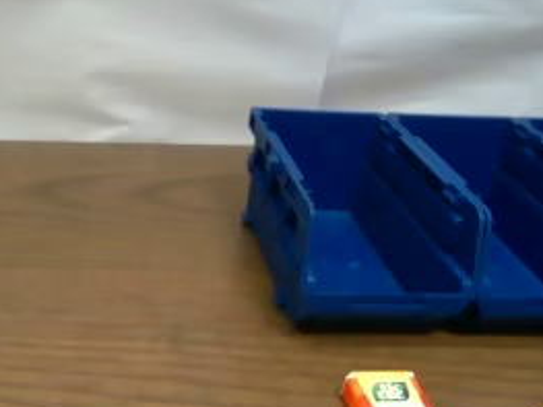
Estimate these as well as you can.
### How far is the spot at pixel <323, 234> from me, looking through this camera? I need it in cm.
Estimated at 50.9cm.

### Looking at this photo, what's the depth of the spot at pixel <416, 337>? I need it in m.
The depth is 0.420m.

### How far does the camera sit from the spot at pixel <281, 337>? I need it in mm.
About 399mm from the camera.

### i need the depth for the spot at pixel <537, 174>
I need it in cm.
I'd say 50.7cm.

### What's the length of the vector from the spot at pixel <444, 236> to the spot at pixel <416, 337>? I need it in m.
Around 0.062m, point to point.

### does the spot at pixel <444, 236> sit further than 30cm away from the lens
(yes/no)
yes

